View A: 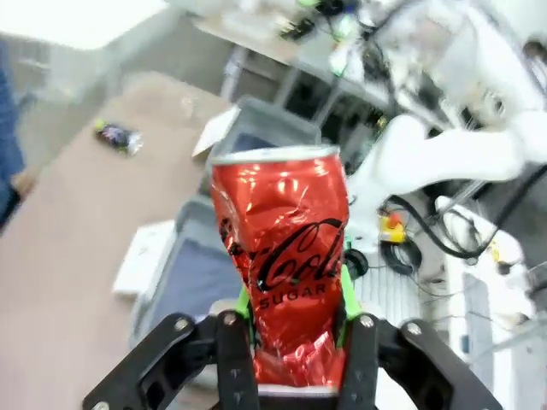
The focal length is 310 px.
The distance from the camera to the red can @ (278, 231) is 0.096 meters.
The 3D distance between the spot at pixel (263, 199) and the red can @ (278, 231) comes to 0.011 meters.
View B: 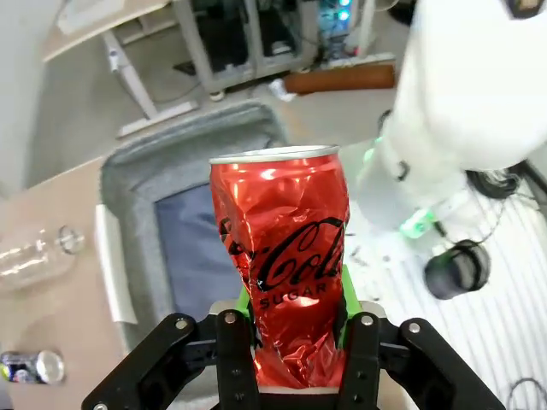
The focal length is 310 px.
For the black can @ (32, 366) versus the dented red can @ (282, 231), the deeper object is the black can.
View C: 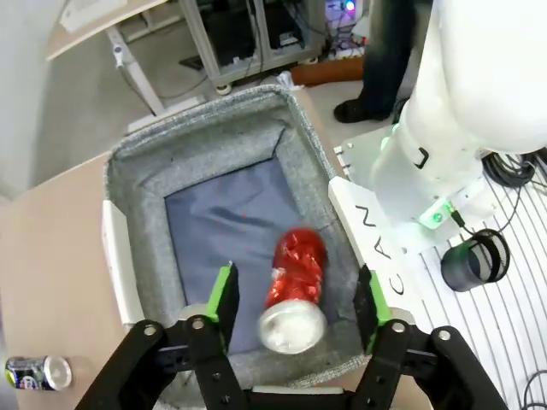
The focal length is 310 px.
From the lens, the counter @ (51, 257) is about 0.397 meters away.
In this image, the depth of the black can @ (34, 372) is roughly 0.299 meters.
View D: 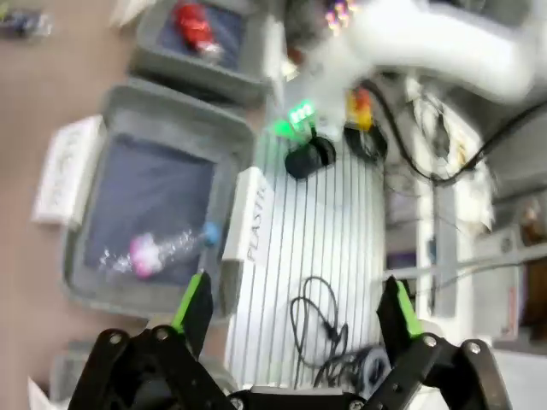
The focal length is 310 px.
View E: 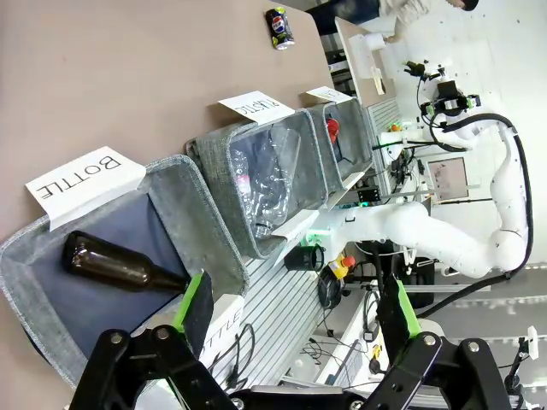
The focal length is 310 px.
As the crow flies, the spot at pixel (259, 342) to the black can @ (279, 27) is 0.908 meters.
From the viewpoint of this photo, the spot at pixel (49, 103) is 0.314 meters away.
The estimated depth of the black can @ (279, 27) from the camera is 0.750 meters.
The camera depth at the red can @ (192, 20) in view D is 0.543 meters.
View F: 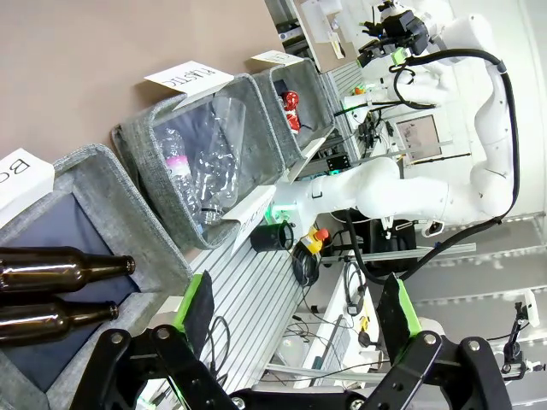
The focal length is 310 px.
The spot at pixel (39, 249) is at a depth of 0.281 meters.
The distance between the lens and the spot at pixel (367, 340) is 1.393 meters.
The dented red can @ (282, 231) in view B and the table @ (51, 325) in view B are 0.459 meters apart.
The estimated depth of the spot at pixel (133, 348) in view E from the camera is 0.089 meters.
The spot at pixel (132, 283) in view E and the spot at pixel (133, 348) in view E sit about 0.332 meters from each other.
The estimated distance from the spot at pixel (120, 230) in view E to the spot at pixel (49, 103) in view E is 0.211 meters.
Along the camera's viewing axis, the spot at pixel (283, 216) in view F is 1.001 meters out.
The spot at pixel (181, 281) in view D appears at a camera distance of 0.417 meters.
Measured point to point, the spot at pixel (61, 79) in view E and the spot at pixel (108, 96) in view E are 0.083 meters apart.
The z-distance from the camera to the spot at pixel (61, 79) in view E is 0.328 meters.
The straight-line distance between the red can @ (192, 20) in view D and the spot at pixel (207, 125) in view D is 0.287 meters.
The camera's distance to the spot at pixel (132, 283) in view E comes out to 0.381 meters.
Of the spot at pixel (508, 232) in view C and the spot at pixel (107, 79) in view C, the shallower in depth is the spot at pixel (508, 232) in view C.
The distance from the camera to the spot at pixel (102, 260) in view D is 0.367 meters.
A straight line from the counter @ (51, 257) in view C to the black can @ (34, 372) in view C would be 0.187 meters long.
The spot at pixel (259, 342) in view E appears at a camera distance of 0.862 meters.
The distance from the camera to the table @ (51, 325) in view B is 0.358 meters.
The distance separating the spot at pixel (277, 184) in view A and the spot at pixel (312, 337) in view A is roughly 0.065 meters.
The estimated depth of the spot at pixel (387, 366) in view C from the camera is 0.082 meters.
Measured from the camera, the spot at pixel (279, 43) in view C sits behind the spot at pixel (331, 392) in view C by 1.280 meters.
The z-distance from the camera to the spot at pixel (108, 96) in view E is 0.393 meters.
